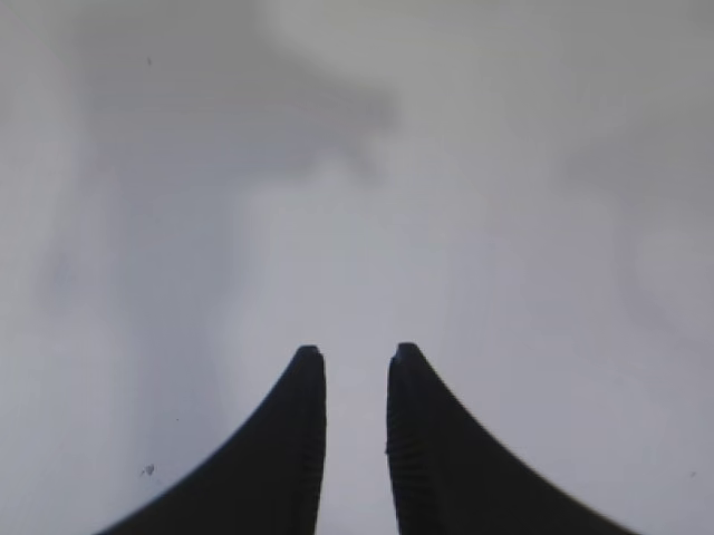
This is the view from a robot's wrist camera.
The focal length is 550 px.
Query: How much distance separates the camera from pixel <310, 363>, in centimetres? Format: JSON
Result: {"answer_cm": 10.5}
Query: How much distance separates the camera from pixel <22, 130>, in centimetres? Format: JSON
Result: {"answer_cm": 29.2}
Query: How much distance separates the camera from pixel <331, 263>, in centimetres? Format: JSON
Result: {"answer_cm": 31.1}
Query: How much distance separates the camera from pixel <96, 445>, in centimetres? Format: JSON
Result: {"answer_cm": 30.0}
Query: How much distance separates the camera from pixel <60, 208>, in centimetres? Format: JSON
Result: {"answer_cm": 29.5}
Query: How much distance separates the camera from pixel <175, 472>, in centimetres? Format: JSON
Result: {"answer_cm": 30.5}
